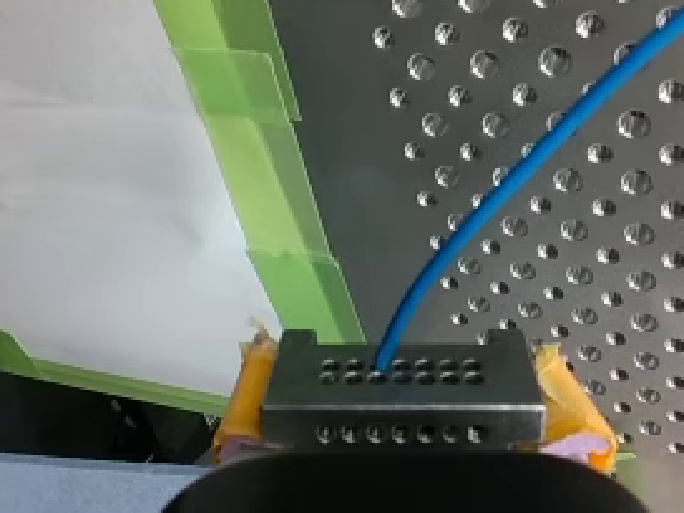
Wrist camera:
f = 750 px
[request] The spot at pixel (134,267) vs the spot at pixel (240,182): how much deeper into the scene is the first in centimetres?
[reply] 8.3 centimeters
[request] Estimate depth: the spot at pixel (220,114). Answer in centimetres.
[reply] 27.8 centimeters
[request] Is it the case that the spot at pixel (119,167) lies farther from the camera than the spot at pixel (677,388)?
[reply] yes
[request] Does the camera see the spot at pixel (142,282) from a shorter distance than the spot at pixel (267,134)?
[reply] no
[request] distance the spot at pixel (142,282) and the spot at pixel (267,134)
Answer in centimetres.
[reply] 14.7 centimeters
